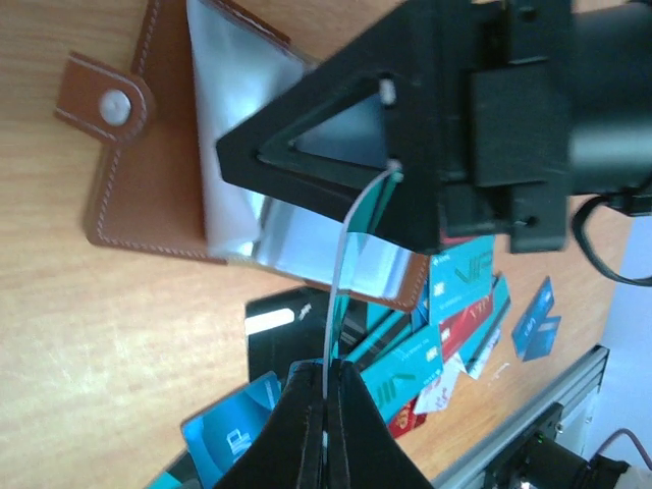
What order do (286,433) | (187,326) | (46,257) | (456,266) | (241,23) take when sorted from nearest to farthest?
(286,433) < (46,257) < (241,23) < (187,326) < (456,266)

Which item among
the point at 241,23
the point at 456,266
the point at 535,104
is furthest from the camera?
the point at 456,266

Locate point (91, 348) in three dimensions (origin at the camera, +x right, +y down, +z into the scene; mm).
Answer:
(-91, 42, 156)

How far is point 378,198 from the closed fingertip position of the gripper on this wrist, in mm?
51

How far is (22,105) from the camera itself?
0.410 ft

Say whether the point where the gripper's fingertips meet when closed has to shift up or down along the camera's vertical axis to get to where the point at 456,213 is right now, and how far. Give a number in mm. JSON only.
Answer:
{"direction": "up", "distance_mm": 41}

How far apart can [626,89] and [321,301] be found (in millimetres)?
166

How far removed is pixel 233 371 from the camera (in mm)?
202

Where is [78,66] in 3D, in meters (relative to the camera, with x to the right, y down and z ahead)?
(-0.078, -0.056, 0.127)

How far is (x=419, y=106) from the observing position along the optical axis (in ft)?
0.330

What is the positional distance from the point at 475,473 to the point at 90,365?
0.442 metres

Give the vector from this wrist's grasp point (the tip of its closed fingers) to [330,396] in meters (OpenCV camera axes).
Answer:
(0.001, -0.005, -0.022)

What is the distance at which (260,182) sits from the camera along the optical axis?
0.134m

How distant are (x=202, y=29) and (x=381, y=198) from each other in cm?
9.6

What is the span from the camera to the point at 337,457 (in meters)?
0.056

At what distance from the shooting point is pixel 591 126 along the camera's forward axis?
0.104 m

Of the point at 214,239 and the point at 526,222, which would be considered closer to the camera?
the point at 526,222

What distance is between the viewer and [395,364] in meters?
0.277

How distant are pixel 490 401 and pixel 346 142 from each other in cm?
39.8

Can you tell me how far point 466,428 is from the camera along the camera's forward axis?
1.321ft

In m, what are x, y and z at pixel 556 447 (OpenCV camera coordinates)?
(0.296, 0.261, 0.500)

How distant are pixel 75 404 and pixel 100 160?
0.319 feet

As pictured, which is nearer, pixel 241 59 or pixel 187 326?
pixel 241 59

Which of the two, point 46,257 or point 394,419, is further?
point 394,419

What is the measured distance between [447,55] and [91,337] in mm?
158

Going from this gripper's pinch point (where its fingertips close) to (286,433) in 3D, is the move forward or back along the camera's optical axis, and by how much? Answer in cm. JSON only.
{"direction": "back", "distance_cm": 3.4}

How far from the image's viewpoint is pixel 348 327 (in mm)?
247
